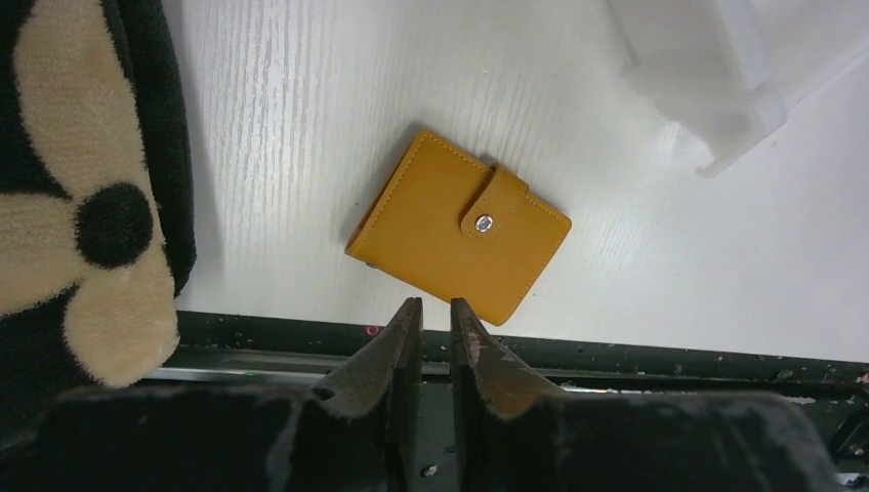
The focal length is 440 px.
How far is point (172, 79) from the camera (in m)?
0.18
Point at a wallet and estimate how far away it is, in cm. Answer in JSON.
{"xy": [460, 233], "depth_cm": 23.5}
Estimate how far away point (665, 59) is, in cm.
22.7
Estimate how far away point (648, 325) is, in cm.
30.9
